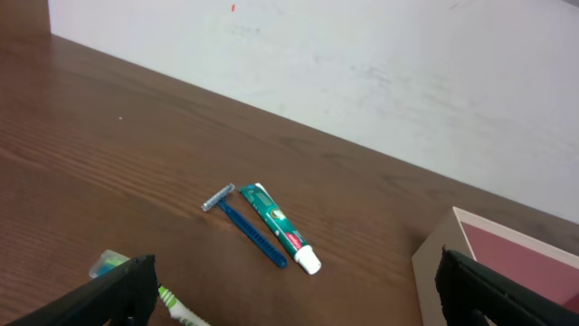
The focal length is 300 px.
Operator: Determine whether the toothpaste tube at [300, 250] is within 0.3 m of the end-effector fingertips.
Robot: Yes.
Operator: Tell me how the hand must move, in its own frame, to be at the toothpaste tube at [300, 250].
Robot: Right 0.009 m, down 0.143 m, forward 0.164 m.
